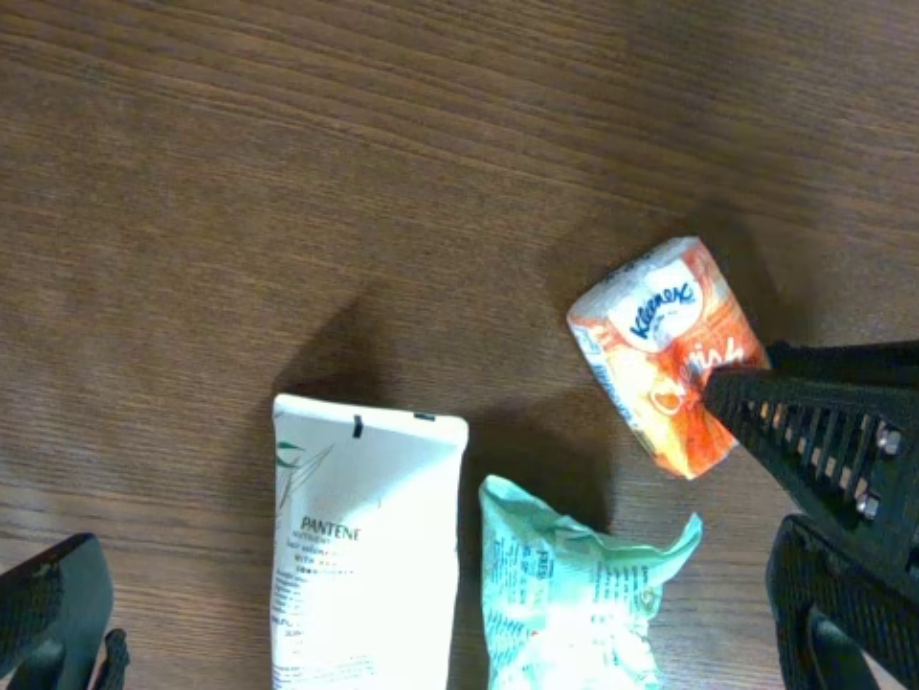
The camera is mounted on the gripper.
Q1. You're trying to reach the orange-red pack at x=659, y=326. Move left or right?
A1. right

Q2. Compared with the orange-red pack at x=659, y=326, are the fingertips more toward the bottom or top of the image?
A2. Bottom.

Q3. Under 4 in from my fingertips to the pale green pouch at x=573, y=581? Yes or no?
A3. No.

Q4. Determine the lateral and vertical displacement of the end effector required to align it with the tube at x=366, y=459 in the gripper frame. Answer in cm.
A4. left by 1.8 and down by 5.1

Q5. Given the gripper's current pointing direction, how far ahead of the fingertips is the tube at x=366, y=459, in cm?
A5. 9.7

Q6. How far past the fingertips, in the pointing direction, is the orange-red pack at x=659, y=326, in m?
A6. 0.126

